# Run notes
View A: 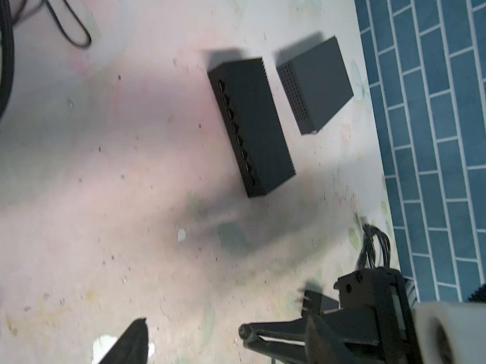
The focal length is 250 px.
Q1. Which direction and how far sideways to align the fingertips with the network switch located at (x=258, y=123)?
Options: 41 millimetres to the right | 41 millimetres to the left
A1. 41 millimetres to the right

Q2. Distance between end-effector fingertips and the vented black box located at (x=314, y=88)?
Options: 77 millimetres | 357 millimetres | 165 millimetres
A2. 357 millimetres

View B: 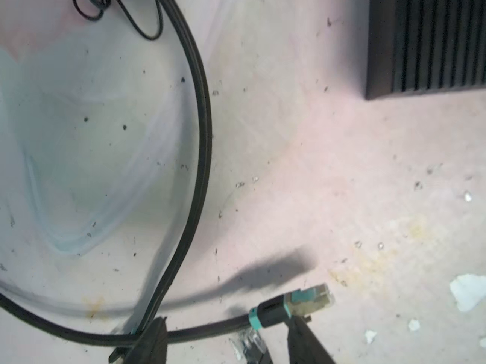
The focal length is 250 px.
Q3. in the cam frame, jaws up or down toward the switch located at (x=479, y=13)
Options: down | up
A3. up

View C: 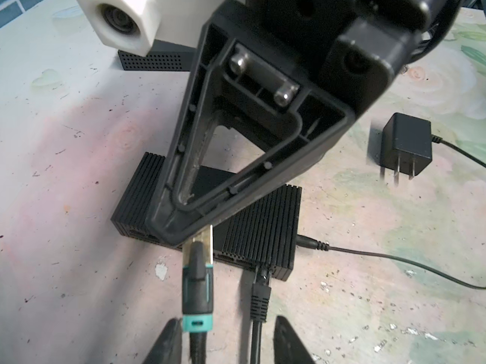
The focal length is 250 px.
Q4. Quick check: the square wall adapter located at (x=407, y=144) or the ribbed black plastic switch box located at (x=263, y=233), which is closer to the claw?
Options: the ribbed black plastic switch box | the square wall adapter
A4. the ribbed black plastic switch box

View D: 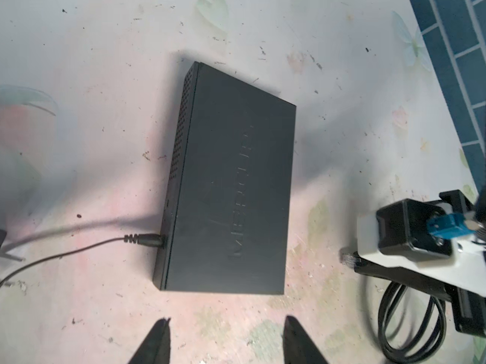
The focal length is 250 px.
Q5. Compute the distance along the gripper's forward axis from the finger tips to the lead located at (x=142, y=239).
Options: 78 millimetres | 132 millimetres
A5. 78 millimetres

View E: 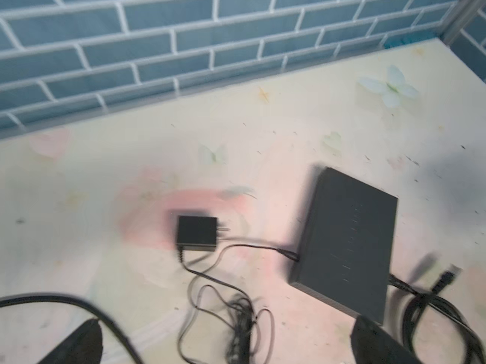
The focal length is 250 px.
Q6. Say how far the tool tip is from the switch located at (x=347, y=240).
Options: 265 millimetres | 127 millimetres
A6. 265 millimetres

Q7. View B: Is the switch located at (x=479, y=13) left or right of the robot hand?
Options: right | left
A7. right

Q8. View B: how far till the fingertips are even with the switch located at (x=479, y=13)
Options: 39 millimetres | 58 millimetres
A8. 39 millimetres

